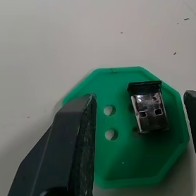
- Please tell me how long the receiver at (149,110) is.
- 1.9 cm
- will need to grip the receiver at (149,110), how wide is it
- 1.1 cm
